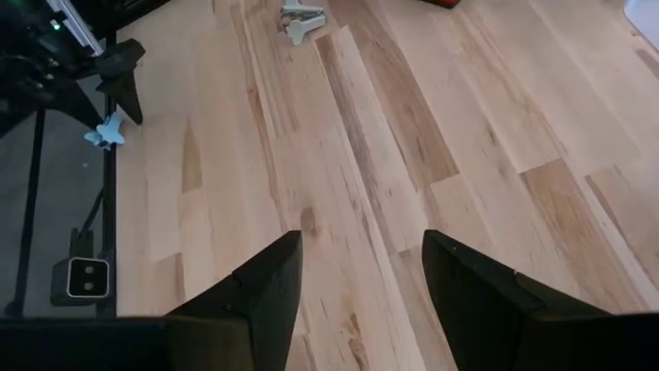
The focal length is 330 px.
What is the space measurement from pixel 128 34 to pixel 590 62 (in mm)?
651

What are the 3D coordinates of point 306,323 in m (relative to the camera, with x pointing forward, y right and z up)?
(0.308, -0.028, -0.128)

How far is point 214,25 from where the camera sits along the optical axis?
0.487 meters

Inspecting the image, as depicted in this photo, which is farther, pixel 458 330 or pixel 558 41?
pixel 558 41

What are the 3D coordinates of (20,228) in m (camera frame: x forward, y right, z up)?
(1.762, -1.697, -0.229)

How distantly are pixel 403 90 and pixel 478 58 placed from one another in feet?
0.267

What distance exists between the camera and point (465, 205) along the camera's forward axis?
0.297 meters

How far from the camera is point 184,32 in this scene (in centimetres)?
50.4

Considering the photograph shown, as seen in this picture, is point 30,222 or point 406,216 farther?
point 30,222

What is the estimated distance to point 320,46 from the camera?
409 millimetres

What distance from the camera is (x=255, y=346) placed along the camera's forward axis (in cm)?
6.1

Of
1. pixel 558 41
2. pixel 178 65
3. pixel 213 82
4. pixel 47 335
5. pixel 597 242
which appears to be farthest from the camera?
pixel 178 65

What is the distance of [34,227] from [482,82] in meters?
2.255

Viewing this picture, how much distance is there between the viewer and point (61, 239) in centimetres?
163.5

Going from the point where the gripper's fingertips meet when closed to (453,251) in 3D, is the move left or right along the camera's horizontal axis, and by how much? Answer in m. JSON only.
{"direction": "right", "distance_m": 0.020}

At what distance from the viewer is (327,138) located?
36.4 centimetres

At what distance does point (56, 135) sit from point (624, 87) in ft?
8.225

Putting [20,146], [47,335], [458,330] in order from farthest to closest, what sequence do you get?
[20,146] > [458,330] > [47,335]

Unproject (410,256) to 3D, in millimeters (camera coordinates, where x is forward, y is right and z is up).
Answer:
(298, 67, -63)

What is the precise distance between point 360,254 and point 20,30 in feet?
1.397

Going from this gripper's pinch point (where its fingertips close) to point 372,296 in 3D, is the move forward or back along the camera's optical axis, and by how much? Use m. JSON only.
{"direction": "forward", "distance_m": 0.188}

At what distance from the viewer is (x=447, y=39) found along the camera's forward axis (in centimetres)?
35.7

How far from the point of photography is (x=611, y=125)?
28.0cm

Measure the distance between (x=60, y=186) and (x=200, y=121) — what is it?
186.7 centimetres

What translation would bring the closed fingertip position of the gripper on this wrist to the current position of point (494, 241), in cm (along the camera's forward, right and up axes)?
(17.1, 12.4, -2.9)

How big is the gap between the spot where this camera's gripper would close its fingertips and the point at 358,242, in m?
0.211

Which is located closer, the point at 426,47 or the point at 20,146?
the point at 426,47
